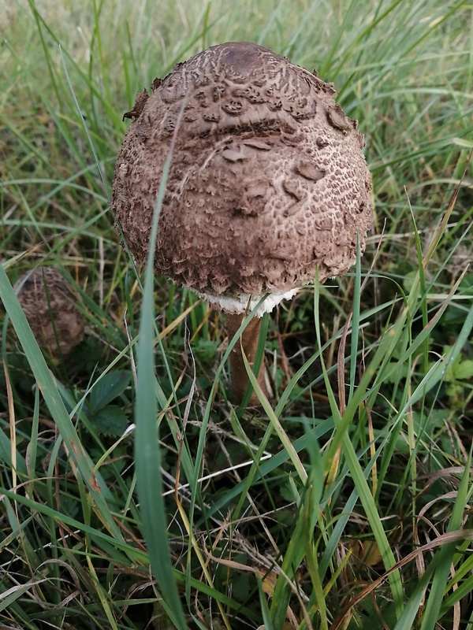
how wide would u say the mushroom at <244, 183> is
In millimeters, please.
Best guess: 84 millimeters.
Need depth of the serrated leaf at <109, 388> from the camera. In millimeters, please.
That's 251 millimeters.
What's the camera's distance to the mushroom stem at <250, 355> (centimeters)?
It's about 27.1 centimeters away.
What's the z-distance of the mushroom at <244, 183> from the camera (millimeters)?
It's 195 millimeters away.
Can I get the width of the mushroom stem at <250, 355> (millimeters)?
I'd put it at 14 millimeters.
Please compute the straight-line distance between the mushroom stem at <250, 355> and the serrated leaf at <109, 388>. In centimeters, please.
Best guess: 6.2 centimeters.
